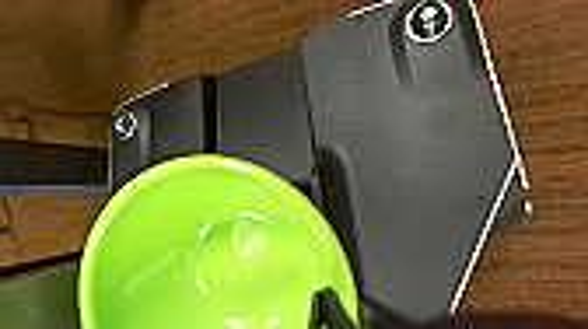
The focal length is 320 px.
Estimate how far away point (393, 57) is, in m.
0.42
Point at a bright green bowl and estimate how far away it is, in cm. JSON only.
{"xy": [215, 250], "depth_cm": 16.8}
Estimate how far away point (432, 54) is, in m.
0.40
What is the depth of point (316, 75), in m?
0.46
